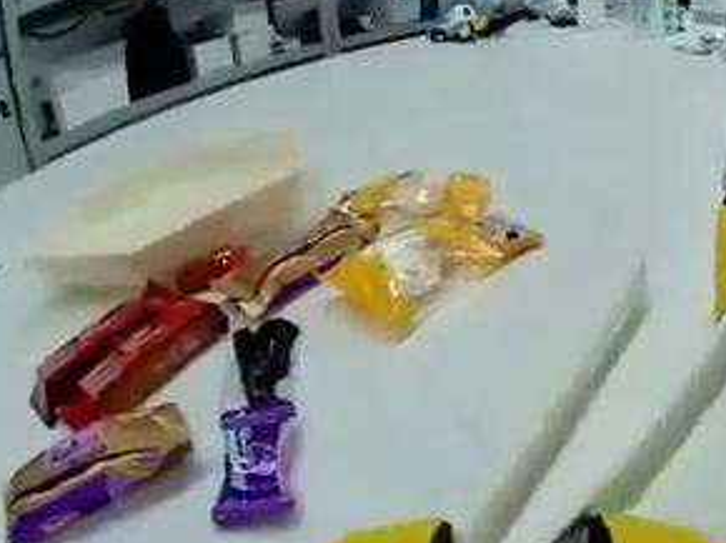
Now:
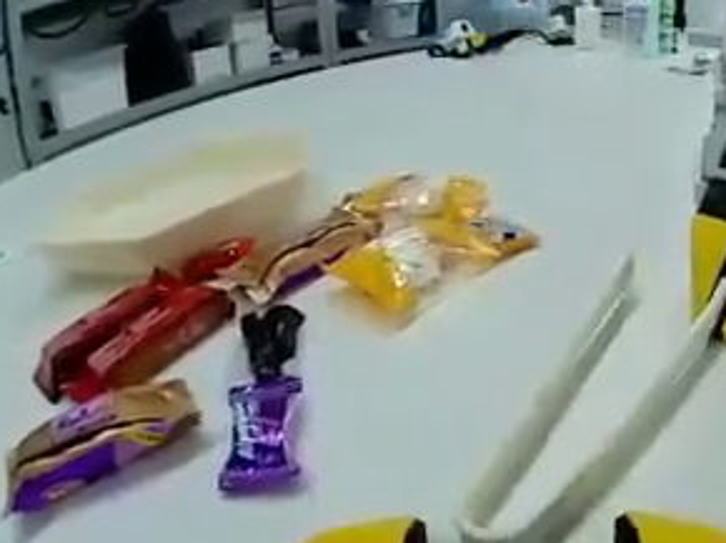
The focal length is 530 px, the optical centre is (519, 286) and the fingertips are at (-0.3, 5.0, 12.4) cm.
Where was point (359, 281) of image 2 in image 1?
[354, 291]
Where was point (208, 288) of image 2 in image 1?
[199, 302]
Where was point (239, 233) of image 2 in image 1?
[234, 240]
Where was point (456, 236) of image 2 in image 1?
[457, 236]
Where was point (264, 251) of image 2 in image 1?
[257, 260]
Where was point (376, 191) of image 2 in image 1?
[374, 189]
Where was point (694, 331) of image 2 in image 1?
[717, 337]
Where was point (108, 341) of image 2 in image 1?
[100, 362]
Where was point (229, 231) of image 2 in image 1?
[224, 237]
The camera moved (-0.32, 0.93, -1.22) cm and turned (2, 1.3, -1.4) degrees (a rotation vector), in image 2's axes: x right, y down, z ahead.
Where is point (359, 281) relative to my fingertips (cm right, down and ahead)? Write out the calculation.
Match in image 1: (354, 291)
Lens distortion: small
Without the rotation = (354, 291) rotated by (-2, -1.3, 1.4) degrees = (340, 305)
Parallax in y = 305 - 281 = 24 px
Pixels from centre = 305 - 286 = 19 px
Depth = (focal length * move down - pixels from centre * move ahead) / parallax = (530 * 0.93 - 19 * (-1.22)) / 24 = (492.9 - (-23.18)) / 24 = 516.08 / 24 = 21.5 cm
Right of the camera ~ -6.7 cm
Down from the camera ~ -0.2 cm
From the fingertips = (right, down, depth) - fingertips = (-6.7, -0.2, 21.5) - (-0.3, 5.0, 12.4) = (-6.4, -5.2, 9.1) cm
Would closing now pinch that exact spot? no
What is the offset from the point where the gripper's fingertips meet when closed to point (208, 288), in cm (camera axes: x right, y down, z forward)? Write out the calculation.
Match in image 1: (199, 302)
Lens distortion: noticeable, but triangulation still works here
Without the rotation = (199, 302) rotated by (-2, -1.3, 1.4) degrees = (181, 313)
Parallax in x = 181 - 208 = -27 px
Pixels from centre = 181 - 519 = -338 px
Depth = (focal length * move right - pixels from centre * move ahead) / parallax = (530 * (-0.32) - (-338) * (-1.22)) / (-27) = (-169.6 - 412.36) / (-27) = -581.96 / (-27) = 21.6 cm
Right of the camera ~ -14.5 cm
Down from the camera ~ 0.1 cm
From the fingertips = (right, down, depth) - fingertips = (-14.5, 0.1, 21.6) - (-0.3, 5.0, 12.4) = (-14.2, -4.9, 9.2) cm
Would closing now pinch that exact spot? no
